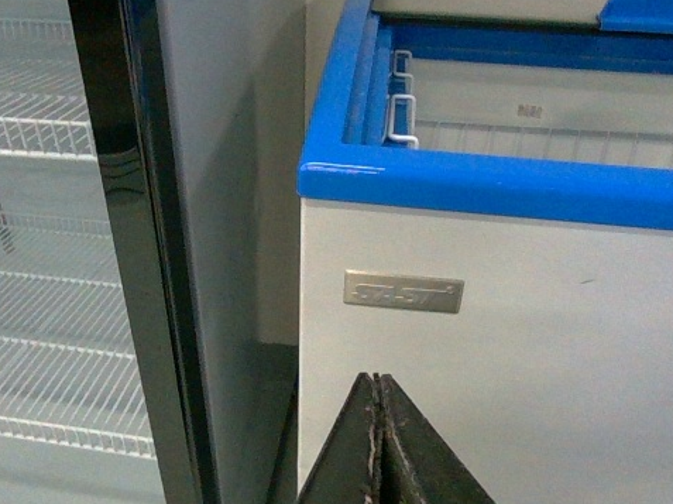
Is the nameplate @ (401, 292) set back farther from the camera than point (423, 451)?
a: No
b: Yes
b: Yes
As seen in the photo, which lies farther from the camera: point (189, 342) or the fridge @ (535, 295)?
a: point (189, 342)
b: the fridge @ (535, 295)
a: point (189, 342)
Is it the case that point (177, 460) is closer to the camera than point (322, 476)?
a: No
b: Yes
a: No
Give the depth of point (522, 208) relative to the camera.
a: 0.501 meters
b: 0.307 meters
b: 0.307 meters
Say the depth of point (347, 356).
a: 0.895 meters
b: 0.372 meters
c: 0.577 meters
b: 0.372 meters
